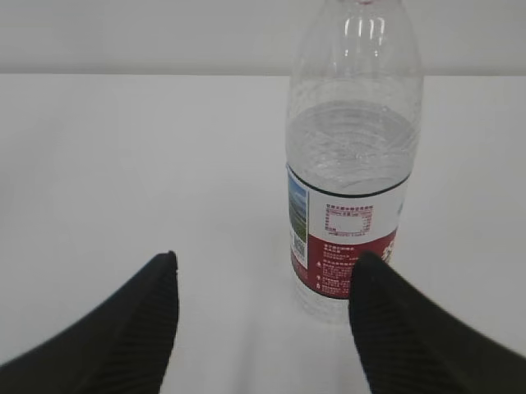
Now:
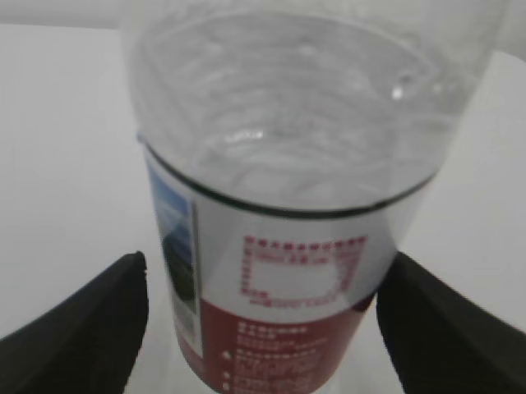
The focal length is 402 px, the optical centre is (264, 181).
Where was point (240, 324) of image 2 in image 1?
[325, 245]
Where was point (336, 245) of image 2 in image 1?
[360, 208]
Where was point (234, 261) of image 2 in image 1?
[322, 214]
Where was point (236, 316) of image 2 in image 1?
[323, 240]
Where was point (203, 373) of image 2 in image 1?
[306, 279]
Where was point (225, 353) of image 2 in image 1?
[318, 263]
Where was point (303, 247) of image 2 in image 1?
[348, 209]
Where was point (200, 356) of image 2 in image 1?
[306, 267]
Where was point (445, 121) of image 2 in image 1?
[489, 142]
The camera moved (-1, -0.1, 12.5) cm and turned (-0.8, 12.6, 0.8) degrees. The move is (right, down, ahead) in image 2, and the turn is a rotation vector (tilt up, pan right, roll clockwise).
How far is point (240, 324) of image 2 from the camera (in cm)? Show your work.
Match in image 1: (325, 245)
Lens distortion: small
Corrected for the turn = (325, 245) rotated by (0.8, -12.6, -0.8) degrees = (237, 238)
Parallax in y = 238 − 324 = -86 px
Pixels from centre = 238 − 181 = 57 px
Depth = (focal length × move down − pixels from centre × move ahead) / parallax = (402 × (-0.1) − 57 × 12.5) / (-86) = (-40.2 − 712.5) / (-86) = -752.7 / (-86) = 8.8 cm
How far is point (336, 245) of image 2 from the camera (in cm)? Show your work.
Match in image 1: (360, 208)
Lens distortion: small
Corrected for the turn = (360, 208) rotated by (0.8, -12.6, -0.8) degrees = (270, 201)
Parallax in x = 270 − 336 = -66 px
Pixels from centre = 270 − 264 = 6 px
Depth = (focal length × move right − pixels from centre × move ahead) / parallax = (402 × (-1) − 6 × 12.5) / (-66) = (-402 − 75) / (-66) = -477 / (-66) = 7.2 cm
